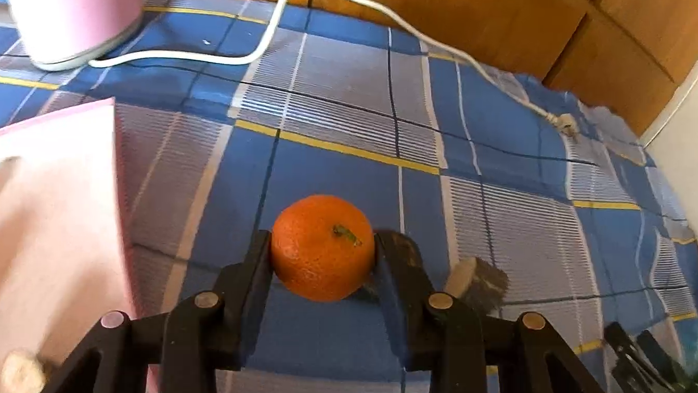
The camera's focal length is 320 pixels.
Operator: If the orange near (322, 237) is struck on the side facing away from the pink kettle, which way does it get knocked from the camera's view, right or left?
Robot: left
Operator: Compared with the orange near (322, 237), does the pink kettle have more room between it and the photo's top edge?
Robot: no
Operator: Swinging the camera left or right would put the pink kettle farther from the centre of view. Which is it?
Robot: right
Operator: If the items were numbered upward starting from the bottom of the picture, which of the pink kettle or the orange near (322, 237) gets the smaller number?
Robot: the orange
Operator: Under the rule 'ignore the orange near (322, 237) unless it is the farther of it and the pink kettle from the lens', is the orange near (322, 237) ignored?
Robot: yes
